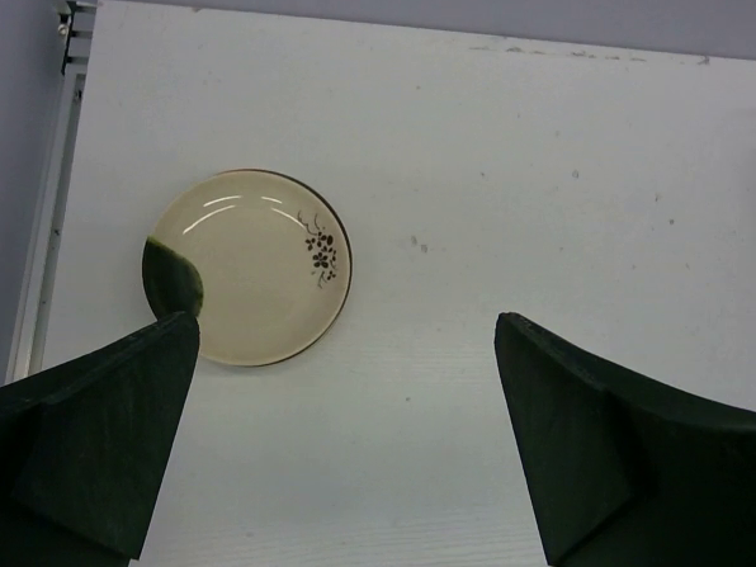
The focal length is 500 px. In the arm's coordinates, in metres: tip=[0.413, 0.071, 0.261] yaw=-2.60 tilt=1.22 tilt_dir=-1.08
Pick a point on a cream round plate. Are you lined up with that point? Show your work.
Cream round plate: pixel (249, 253)
Going straight down, the gripper lands at: (310, 394)
Offset right in the picture ≈ -0.052 m
Offset up in the picture ≈ 0.105 m
Picture right, in the arm's axes = (cos(yaw), sin(yaw)) = (cos(-2.60), sin(-2.60)) = (-0.857, -0.516)
Picture up, in the arm's axes = (-sin(yaw), cos(yaw)) = (0.516, -0.857)
Move = offset right × picture right + offset up × picture up = -0.052 × (-0.857, -0.516) + 0.105 × (0.516, -0.857) = (0.099, -0.063) m
New position = tip + move = (0.413, 0.071) + (0.099, -0.063) = (0.512, 0.008) m
Distance to move = √(0.099² + (-0.063)²) = 0.117 m
Lined up (within 0.02 m)? 0.117 ≥ 0.02, so no
